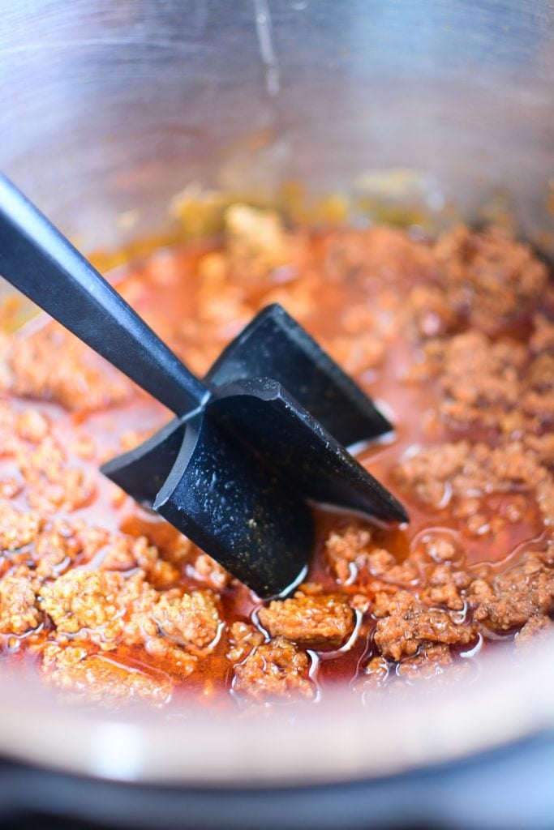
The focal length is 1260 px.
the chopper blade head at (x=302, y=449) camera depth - 30 centimetres
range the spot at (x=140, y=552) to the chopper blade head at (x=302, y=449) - 5 centimetres
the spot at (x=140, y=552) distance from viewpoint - 32 centimetres
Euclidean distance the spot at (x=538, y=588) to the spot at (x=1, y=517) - 13 centimetres
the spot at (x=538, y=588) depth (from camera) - 30 centimetres
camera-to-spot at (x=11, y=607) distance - 30 centimetres
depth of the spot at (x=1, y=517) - 32 centimetres
